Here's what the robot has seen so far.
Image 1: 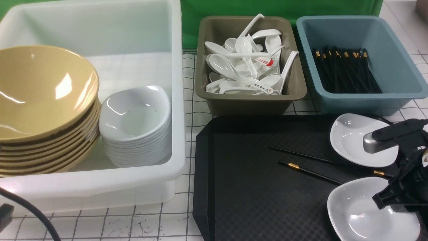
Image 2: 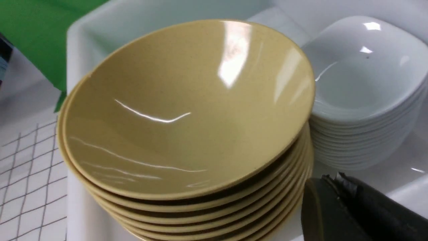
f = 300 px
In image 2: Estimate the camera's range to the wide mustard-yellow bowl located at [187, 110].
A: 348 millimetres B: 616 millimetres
A: 348 millimetres

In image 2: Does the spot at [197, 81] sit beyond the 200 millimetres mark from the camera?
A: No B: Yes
B: Yes

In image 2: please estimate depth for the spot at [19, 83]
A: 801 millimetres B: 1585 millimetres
A: 801 millimetres

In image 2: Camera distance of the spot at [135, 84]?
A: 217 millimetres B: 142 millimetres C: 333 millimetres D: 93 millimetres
C: 333 millimetres

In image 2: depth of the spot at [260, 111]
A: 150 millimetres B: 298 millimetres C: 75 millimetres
B: 298 millimetres

